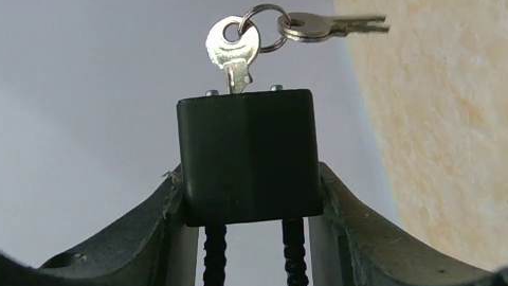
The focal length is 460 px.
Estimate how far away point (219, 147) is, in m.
0.107
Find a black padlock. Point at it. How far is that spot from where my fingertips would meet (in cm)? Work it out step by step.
Where the fingertips would meet: at (256, 175), depth ≈ 14.9 cm
Black padlock: at (250, 168), depth ≈ 10.7 cm
Forward = object depth - fingertip depth = 10.7 - 14.9 = -4.2 cm
Right of the fingertips ≈ -0.1 cm
Down from the fingertips ≈ -0.7 cm
Distance = √(forward² + right² + down²) = √((-4.2)² + (-0.1)² + (-0.7)²) = 4.3 cm
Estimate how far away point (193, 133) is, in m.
0.107
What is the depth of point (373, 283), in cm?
6.6
